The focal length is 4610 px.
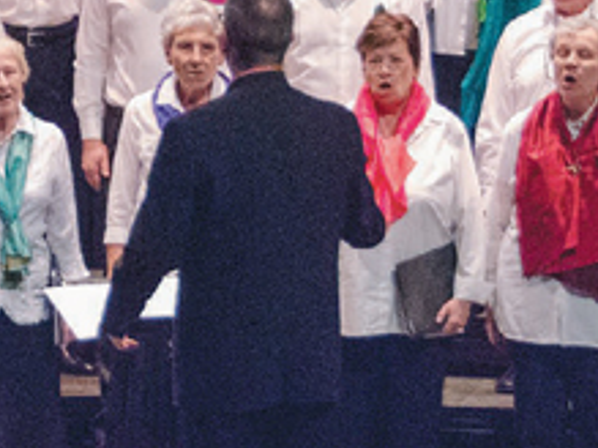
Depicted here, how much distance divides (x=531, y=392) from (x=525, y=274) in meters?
0.34

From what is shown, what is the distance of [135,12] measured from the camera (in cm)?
1438

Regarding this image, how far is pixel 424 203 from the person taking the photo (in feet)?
43.3

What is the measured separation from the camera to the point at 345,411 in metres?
13.1

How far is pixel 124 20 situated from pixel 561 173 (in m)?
1.99

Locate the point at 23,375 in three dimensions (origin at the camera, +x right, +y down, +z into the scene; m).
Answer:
(-0.79, 0.43, 13.14)

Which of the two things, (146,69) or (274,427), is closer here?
(274,427)

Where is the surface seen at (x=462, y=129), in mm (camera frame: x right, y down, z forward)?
(472, -272, 13361)

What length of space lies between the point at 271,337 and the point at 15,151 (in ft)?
11.5

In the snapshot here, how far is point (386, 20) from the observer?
43.4 feet

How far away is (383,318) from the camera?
43.0 ft

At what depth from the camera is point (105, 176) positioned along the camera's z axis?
47.6 ft

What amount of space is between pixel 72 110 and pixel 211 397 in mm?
7033

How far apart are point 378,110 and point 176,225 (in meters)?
3.86

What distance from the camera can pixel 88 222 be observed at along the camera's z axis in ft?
57.2

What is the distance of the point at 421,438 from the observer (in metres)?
13.3

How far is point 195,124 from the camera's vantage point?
965 centimetres

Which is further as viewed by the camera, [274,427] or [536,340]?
[536,340]

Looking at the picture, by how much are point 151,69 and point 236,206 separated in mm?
4877

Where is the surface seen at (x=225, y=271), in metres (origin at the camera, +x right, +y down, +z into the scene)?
(-0.15, 0.10, 9.64)
